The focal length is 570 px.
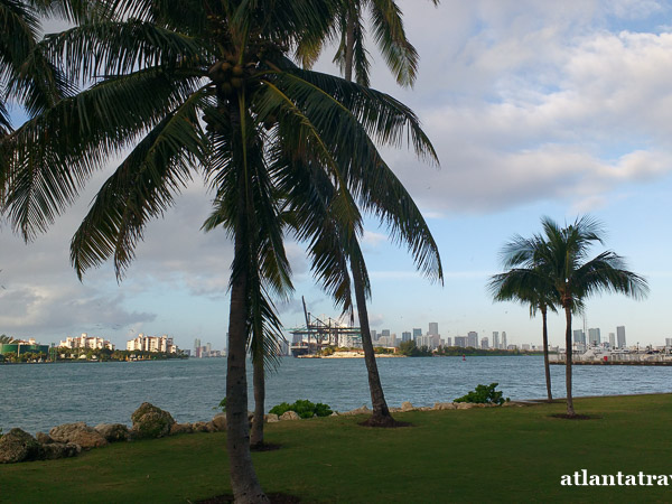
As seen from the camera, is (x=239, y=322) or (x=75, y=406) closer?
(x=239, y=322)

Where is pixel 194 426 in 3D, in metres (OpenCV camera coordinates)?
(-3.35, 4.13, 13.69)

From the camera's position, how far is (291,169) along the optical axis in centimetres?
853

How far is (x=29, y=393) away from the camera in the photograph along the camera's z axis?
51093mm

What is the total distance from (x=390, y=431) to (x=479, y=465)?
452 cm

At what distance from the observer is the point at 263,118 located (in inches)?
274

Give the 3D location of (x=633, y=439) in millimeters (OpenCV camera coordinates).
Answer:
(6049, 3818, 11251)

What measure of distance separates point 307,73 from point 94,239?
356 cm

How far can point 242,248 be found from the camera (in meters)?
6.68

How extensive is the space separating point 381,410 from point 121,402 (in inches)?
1196

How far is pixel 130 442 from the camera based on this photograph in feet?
40.6

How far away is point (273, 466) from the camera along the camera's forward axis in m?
9.39

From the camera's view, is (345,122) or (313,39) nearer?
(345,122)

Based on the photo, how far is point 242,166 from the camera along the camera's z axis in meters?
6.92

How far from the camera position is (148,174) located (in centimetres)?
680

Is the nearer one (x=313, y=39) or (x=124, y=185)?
(x=124, y=185)

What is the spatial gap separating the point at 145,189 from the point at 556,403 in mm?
17037

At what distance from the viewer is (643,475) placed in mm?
8052

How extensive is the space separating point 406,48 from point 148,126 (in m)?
9.48

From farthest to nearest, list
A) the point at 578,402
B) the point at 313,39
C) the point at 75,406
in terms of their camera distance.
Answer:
the point at 75,406 → the point at 578,402 → the point at 313,39

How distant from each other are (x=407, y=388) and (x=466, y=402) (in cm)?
2835

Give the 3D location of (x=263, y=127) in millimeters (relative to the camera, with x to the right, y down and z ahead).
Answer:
(-959, -1669, 7663)

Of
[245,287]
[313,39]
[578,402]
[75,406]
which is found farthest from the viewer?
[75,406]
